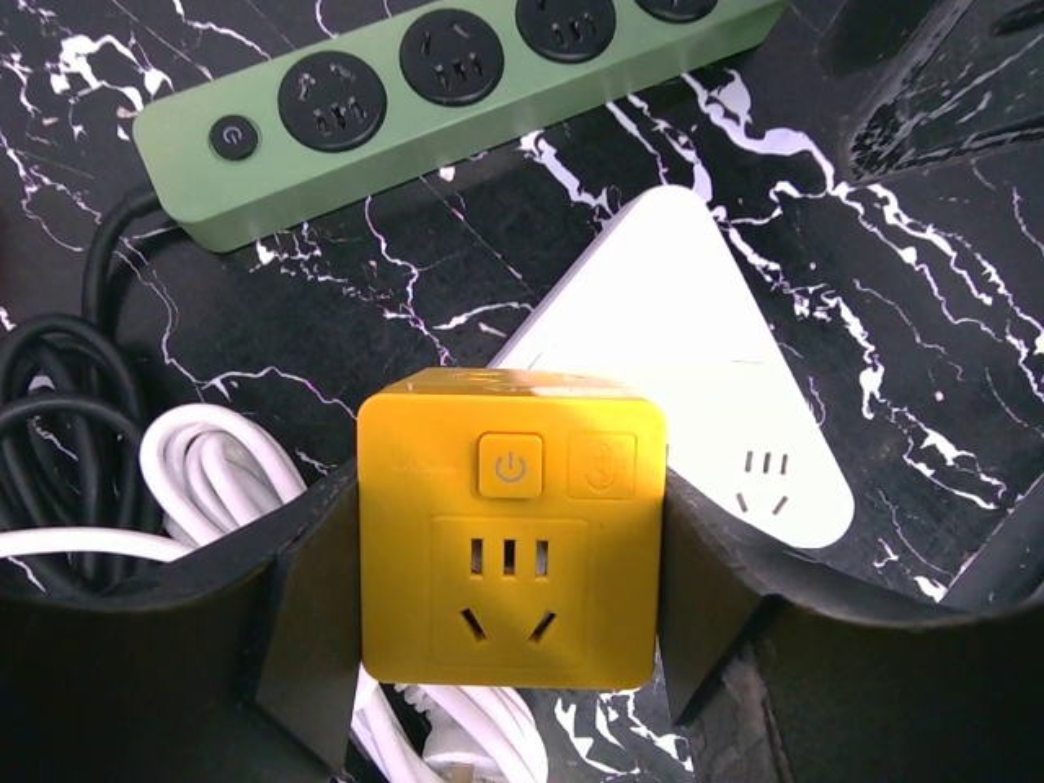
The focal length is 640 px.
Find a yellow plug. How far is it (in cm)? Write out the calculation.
Location: (513, 485)
Endpoints: (361, 524), (660, 533)
Size in pixels = √((660 - 361)² + (533 - 524)²) = 299 px
True size ≈ 5.7 cm
Depth = focal length · true size / size in pixels = 640 · 5.7 / 299 = 12.2 cm
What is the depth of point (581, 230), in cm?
25.1
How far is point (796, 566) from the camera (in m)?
0.089
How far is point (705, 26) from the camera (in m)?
0.233
